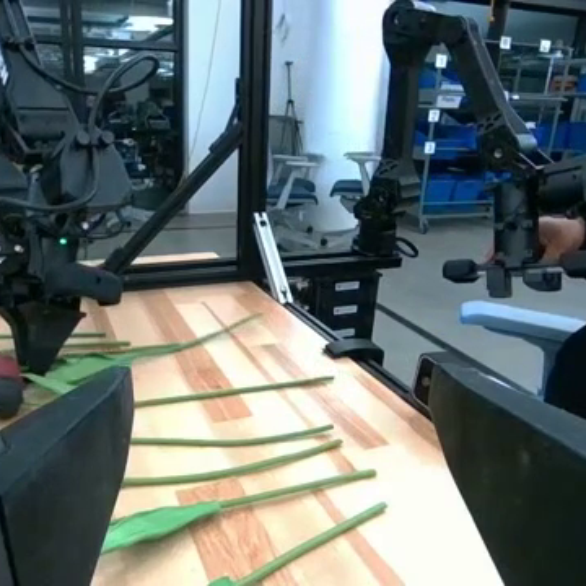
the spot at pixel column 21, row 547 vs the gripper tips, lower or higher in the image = lower
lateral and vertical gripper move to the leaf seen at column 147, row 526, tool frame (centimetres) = left: 7.2, down: 20.1
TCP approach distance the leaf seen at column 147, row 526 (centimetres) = 17.5
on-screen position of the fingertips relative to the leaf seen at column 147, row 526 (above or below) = above
